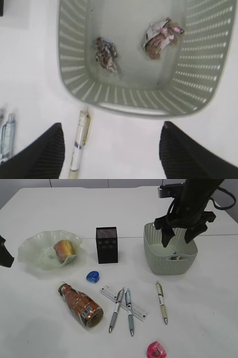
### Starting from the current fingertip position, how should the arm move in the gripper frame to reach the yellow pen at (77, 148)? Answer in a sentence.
The gripper-frame move from the fingertips to the yellow pen at (77, 148) is 4.4 centimeters to the left, 11.0 centimeters down and 10.6 centimeters forward.

